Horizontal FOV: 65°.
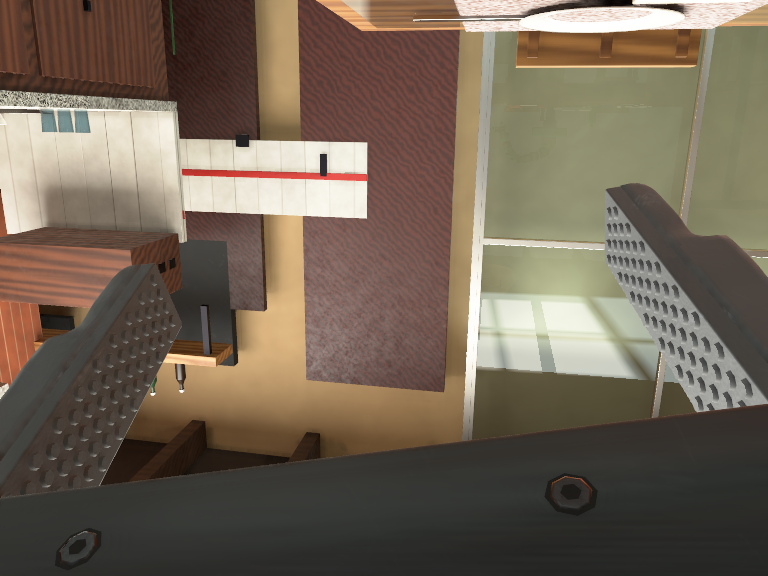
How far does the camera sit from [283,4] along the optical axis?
354.5 centimetres

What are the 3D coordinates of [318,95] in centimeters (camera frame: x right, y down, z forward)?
(-37.5, -110.3, 346.6)

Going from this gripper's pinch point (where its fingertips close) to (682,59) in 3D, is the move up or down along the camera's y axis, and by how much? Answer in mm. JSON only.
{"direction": "up", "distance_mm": 561}

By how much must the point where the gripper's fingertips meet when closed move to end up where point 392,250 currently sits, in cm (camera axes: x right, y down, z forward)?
(5.2, -21.8, 347.0)

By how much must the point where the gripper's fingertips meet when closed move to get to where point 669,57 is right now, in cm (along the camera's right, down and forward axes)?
(71.3, -56.8, 135.4)

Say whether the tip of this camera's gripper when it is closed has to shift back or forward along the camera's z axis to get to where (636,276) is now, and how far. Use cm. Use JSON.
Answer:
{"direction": "back", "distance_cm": 2.5}

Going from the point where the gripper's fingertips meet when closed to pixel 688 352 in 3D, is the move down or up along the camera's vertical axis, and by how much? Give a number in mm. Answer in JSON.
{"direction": "down", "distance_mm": 18}

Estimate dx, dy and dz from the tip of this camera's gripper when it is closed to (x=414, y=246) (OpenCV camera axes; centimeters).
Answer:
(18.3, -24.0, 343.9)

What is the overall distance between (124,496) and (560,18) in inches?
44.95

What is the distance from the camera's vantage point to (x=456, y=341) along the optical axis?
3887 mm

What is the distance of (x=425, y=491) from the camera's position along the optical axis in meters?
0.06

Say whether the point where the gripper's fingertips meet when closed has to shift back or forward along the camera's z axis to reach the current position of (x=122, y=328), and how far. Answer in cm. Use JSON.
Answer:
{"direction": "back", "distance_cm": 1.9}

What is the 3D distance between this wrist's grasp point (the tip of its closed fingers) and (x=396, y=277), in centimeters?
351.1

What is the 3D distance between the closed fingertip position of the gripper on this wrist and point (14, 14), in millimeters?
2441

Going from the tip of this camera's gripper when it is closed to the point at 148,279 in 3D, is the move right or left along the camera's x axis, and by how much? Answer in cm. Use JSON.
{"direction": "left", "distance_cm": 5.6}

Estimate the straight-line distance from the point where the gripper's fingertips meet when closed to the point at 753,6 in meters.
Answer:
1.04

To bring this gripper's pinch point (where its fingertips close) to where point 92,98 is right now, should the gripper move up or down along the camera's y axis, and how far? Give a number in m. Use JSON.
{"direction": "up", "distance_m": 0.755}

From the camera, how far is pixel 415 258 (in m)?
3.61

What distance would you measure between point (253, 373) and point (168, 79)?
1.98m

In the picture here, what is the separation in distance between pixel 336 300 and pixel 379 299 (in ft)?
0.90
